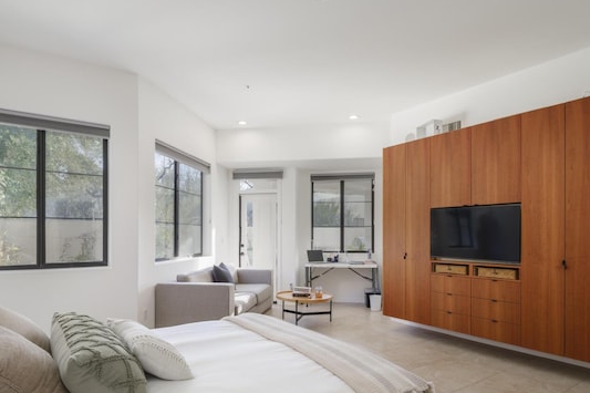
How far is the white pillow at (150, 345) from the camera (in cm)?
148.6
